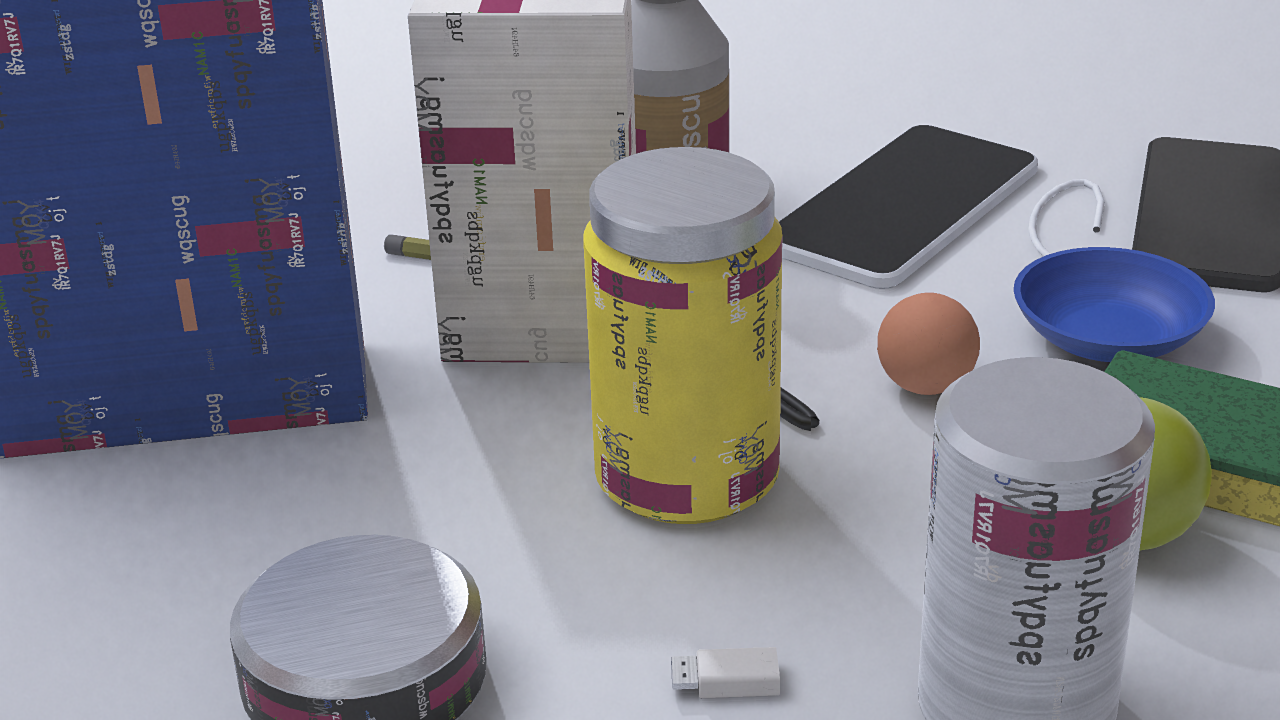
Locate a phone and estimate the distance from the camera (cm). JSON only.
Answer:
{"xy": [903, 205], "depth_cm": 95.3}

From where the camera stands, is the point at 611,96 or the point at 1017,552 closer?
the point at 1017,552

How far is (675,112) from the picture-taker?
0.907 meters

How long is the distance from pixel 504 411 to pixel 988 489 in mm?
292

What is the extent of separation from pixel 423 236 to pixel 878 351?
0.255 metres

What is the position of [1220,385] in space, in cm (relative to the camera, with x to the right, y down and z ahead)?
(23.2, 1.0, 78.0)

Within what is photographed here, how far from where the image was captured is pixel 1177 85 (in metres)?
1.082

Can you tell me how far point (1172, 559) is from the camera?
28.58 inches

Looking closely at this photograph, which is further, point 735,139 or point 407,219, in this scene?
point 735,139

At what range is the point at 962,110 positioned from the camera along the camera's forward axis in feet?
3.485

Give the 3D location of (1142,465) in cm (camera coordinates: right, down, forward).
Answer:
(15.0, 3.1, 58.1)

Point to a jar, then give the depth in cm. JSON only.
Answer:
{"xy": [684, 333], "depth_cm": 70.0}

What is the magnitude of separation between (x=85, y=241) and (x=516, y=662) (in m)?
0.240

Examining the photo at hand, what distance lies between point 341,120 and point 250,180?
1.069ft

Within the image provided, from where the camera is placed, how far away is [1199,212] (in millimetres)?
938

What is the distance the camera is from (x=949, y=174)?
98.0 centimetres

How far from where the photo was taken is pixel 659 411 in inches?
28.33

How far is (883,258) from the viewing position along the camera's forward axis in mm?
909
